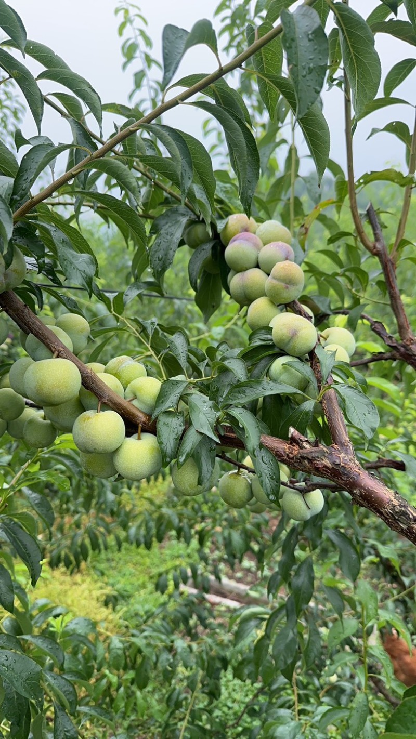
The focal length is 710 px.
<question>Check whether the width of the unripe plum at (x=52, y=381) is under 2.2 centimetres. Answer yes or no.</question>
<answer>no</answer>
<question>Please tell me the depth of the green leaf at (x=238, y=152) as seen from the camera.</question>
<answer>approximately 55.3 centimetres</answer>
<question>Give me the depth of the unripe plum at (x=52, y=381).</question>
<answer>approximately 54.7 centimetres</answer>
